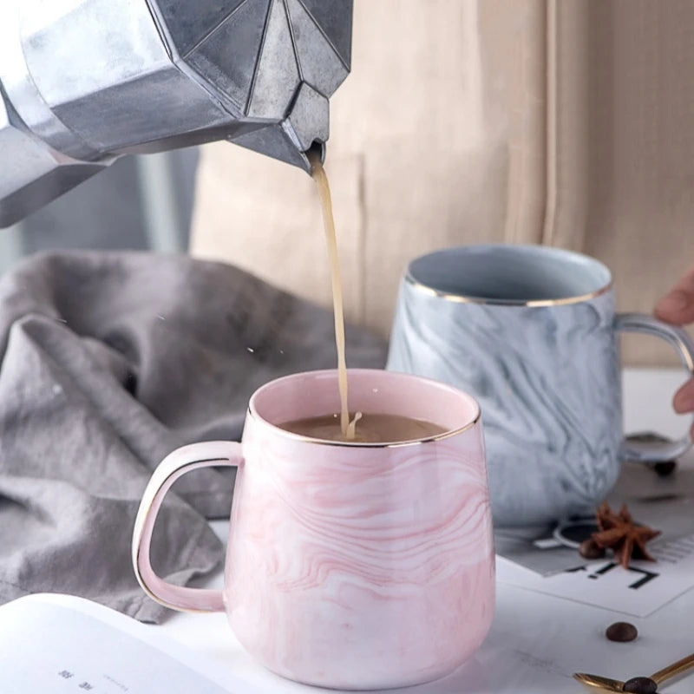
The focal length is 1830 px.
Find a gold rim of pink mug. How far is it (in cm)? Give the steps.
Pixel: (366, 443)
Opposite edges: (248, 415), (470, 428)
Span in the image = √((470 − 248)² + (428 − 415)²) = 222 px
Physical span ≈ 7.4 cm
Depth = focal length × physical span ÷ span in the image = 1830 × 7.4 ÷ 222 = 61.0 cm
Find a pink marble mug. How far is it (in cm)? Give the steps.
Pixel: (346, 536)
Opposite edges: (143, 497), (492, 565)
Span in the image = √((492 − 143)² + (565 − 497)²) = 356 px
Physical span ≈ 11.9 cm
Depth = focal length × physical span ÷ span in the image = 1830 × 11.9 ÷ 356 = 61.2 cm
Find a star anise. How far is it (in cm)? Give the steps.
Pixel: (622, 534)
Opposite edges: (596, 513), (654, 560)
Span in the image = √((654 − 596)² + (560 − 513)²) = 75 px
Physical span ≈ 3.0 cm
Depth = focal length × physical span ÷ span in the image = 1830 × 3.0 ÷ 75 = 73.2 cm
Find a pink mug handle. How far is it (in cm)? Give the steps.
Pixel: (150, 515)
Opposite edges: (164, 605), (192, 444)
Span in the image = √((192 − 164)² + (605 − 444)²) = 163 px
Physical span ≈ 5.7 cm
Depth = focal length × physical span ÷ span in the image = 1830 × 5.7 ÷ 163 = 64.0 cm
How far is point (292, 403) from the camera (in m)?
0.668
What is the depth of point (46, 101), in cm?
62.8
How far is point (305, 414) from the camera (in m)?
0.673
